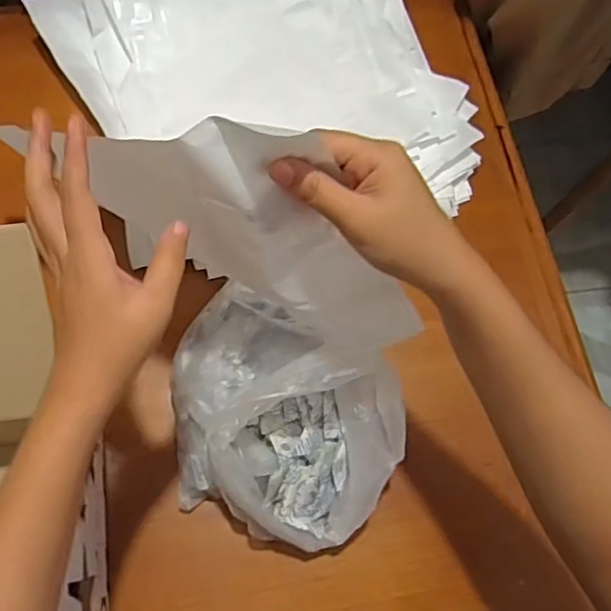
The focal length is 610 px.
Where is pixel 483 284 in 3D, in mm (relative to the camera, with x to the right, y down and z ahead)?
(91, -12, 335)

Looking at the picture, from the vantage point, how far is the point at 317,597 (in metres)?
0.50

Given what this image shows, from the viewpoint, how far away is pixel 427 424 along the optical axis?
557 millimetres

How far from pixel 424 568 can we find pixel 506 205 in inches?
14.28

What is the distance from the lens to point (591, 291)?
57.56 inches

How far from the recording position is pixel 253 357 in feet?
1.58

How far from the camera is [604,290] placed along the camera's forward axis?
4.763ft

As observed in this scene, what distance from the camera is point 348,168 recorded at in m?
0.33

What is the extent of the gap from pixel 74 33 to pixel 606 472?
62.5 cm

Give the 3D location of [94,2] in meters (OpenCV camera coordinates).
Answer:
(-0.227, -0.323, 0.615)

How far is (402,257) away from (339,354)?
5.99 inches

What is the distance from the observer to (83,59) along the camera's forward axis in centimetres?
62.0

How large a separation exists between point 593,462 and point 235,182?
0.24m

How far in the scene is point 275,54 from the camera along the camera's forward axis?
0.65 metres

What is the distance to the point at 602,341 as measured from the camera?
1.43m

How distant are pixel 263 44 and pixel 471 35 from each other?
0.26 m

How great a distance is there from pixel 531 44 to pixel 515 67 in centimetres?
4.1

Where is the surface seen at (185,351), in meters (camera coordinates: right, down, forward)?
(-0.105, 0.039, 0.508)
